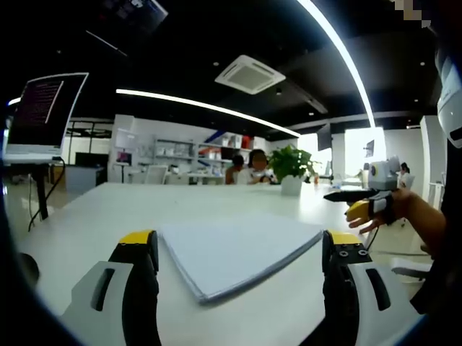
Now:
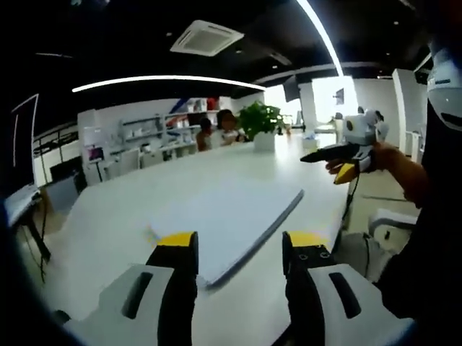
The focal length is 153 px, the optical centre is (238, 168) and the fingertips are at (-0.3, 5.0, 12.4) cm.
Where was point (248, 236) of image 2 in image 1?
[258, 264]
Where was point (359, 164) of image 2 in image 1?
[373, 204]
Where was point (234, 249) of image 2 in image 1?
[241, 273]
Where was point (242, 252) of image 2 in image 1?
[245, 278]
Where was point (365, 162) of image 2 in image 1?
[381, 203]
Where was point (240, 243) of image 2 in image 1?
[245, 270]
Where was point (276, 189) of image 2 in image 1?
[295, 226]
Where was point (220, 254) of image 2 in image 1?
[225, 274]
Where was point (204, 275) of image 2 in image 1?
[202, 289]
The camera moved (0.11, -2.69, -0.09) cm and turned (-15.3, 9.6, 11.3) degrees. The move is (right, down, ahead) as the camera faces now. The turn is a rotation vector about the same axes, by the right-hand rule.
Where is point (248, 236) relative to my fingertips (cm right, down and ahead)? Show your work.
Same point in image 1: (258, 264)
Lens distortion: too large to triangulate
Depth by eye ~ 21.3 cm
Right of the camera ~ 1.5 cm
Down from the camera ~ 10.1 cm
From the fingertips = (right, down, depth) - fingertips = (1.5, 10.1, 21.3) - (-0.3, 5.0, 12.4) = (1.8, 5.1, 8.9) cm
Between the fingers? no
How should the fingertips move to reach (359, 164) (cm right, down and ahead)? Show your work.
Same point in image 1: (373, 204)
Lens distortion: too large to triangulate
Depth by eye ~ 21.1 cm
Right of the camera ~ 21.6 cm
Down from the camera ~ -0.7 cm
From the fingertips = (right, down, depth) - fingertips = (21.6, -0.7, 21.1) - (-0.3, 5.0, 12.4) = (21.9, -5.7, 8.7) cm
Between the fingers? no
